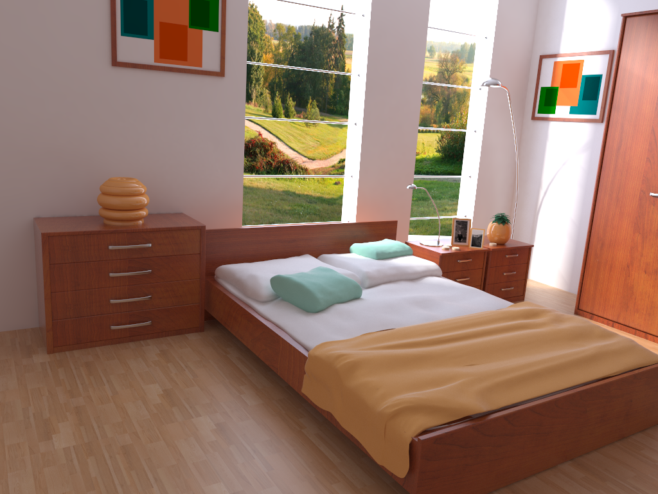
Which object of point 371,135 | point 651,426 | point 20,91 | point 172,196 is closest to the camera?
point 651,426

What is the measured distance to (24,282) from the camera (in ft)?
10.2

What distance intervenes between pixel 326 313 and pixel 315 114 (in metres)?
3.74

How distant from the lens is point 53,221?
298 centimetres

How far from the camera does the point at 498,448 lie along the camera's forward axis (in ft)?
6.39

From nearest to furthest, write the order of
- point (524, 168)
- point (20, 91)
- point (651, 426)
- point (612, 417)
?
point (612, 417) → point (651, 426) → point (20, 91) → point (524, 168)

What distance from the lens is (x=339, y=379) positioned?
2.12 metres

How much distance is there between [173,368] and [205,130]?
1455 millimetres

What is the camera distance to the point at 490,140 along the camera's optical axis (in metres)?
4.71

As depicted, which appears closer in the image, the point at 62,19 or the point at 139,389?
the point at 139,389

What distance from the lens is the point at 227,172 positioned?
11.7 ft

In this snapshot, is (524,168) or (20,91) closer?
(20,91)

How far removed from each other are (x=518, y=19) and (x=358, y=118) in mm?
1681

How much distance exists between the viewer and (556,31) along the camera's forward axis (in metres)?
4.53

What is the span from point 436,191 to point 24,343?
479cm

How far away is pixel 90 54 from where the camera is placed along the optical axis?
3.03 metres

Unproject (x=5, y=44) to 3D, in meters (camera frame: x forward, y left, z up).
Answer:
(2.82, 1.60, 1.00)

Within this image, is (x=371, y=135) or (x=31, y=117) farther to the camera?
(x=371, y=135)

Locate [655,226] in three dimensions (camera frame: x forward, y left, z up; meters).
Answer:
(3.51, -2.01, 0.12)

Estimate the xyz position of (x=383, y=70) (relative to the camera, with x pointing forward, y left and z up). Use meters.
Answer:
(4.01, -0.38, 1.24)

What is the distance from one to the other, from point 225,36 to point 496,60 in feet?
7.52

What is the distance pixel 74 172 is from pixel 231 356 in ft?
4.35

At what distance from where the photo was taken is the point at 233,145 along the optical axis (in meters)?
3.55
